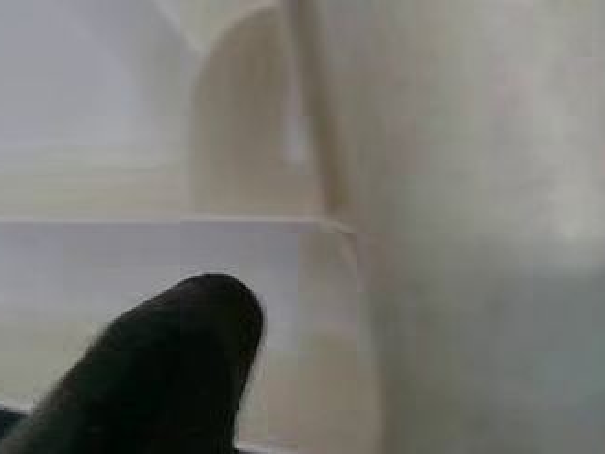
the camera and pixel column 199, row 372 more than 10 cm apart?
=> No.
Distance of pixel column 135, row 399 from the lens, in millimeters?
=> About 75 mm.
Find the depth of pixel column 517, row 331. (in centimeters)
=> About 7.4 cm.
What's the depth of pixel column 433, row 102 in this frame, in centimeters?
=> About 7.1 cm.
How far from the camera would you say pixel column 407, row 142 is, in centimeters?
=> About 7.4 cm.
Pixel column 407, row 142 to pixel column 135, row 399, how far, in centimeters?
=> About 3.6 cm.
